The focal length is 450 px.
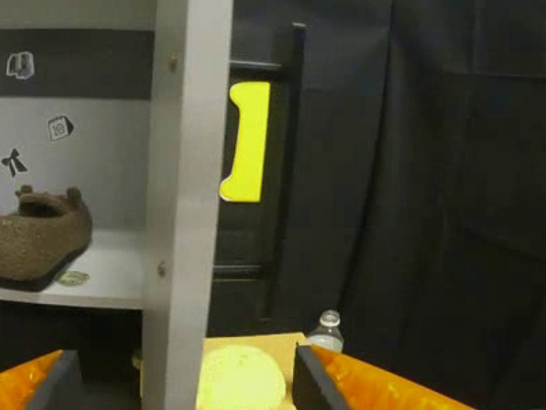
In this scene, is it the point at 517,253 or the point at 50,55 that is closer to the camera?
the point at 50,55

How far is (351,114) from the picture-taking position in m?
1.175

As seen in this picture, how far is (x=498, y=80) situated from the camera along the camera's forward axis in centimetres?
87.1

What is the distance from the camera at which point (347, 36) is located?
1102mm

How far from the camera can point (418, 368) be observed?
3.620ft

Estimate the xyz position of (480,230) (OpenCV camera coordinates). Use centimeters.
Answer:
(49.1, 7.7, 95.7)

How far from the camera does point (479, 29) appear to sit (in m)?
0.892

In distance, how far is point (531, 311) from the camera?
0.813 metres

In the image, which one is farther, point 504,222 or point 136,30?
point 504,222

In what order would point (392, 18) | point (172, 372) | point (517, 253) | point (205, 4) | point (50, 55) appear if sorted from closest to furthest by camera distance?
point (205, 4), point (172, 372), point (50, 55), point (517, 253), point (392, 18)

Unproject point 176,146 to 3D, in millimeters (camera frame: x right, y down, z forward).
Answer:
(-33, -23, 147)

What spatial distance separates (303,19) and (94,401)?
3.418 ft

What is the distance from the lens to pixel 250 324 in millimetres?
1269

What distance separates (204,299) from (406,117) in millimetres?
1119

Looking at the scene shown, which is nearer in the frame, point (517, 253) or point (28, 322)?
point (28, 322)

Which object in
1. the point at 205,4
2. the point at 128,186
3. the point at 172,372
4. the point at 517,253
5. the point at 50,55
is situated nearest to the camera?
the point at 205,4

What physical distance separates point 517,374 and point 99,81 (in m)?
1.075

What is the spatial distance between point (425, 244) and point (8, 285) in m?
0.986

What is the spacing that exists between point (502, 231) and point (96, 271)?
83.3 centimetres

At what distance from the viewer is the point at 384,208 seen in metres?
1.227

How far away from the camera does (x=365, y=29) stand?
43.86 inches

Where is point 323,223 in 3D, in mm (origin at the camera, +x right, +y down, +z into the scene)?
(146, 61, 1254)

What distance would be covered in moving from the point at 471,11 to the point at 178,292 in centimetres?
106.7
